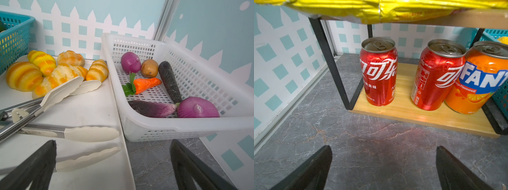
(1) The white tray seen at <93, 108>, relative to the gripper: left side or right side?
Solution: left
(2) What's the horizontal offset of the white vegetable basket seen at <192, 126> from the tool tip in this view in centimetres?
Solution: right: 9.9 centimetres
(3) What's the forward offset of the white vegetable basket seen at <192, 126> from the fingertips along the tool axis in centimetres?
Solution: 4.2 centimetres
